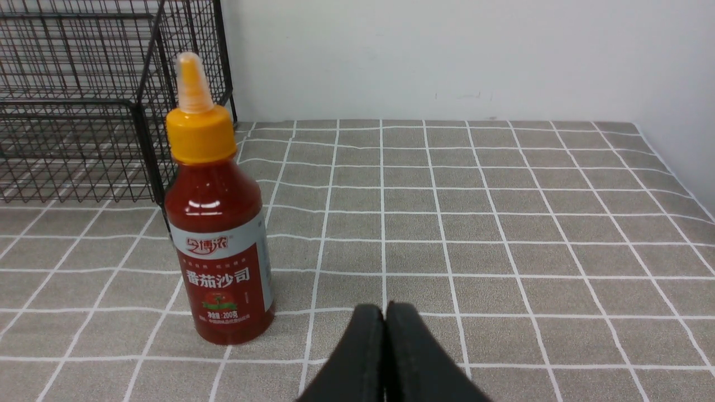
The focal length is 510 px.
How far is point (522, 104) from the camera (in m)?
0.59
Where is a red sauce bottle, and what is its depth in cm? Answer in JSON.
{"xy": [217, 222], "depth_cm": 27.2}
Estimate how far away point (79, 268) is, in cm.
37.8
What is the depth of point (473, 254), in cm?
40.0
